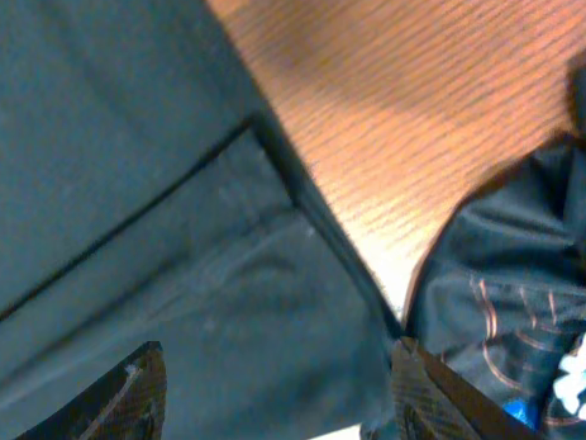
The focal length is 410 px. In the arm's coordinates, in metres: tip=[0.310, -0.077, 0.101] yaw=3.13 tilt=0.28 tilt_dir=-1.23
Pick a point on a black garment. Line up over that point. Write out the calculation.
Black garment: at (104, 220)
Spot straight below the gripper: (299, 255)
Error right in the picture ≈ -0.101 m
Error up in the picture ≈ 0.016 m
Picture right, in the arm's axes = (cos(yaw), sin(yaw)) = (cos(3.13), sin(3.13)) = (-1.000, 0.012)
Picture up, in the arm's axes = (-sin(yaw), cos(yaw)) = (-0.012, -1.000)
Move = error right * picture right + error up * picture up = -0.101 * (-1.000, 0.012) + 0.016 * (-0.012, -1.000) = (0.101, -0.017) m
Target = tip + move = (0.310, -0.077) + (0.101, -0.017) = (0.411, -0.094) m
Distance to move = sqrt(0.101^2 + (-0.017)^2) = 0.102 m
Lined up to begin with (within 0.02 m)? 0.102 >= 0.02, so no
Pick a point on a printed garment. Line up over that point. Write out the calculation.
Printed garment: at (548, 301)
Spot straight below the gripper: (299, 255)
Error right in the picture ≈ 0.112 m
Error up in the picture ≈ -0.014 m
Picture right, in the arm's axes = (cos(yaw), sin(yaw)) = (cos(3.13), sin(3.13)) = (-1.000, 0.012)
Picture up, in the arm's axes = (-sin(yaw), cos(yaw)) = (-0.012, -1.000)
Move = error right * picture right + error up * picture up = 0.112 * (-1.000, 0.012) + (-0.014) * (-0.012, -1.000) = (-0.112, 0.015) m
Target = tip + move = (0.310, -0.077) + (-0.112, 0.015) = (0.198, -0.062) m
Distance to move = sqrt((-0.112)^2 + 0.015^2) = 0.113 m
Lined up to begin with (within 0.02 m)? 0.113 >= 0.02, so no
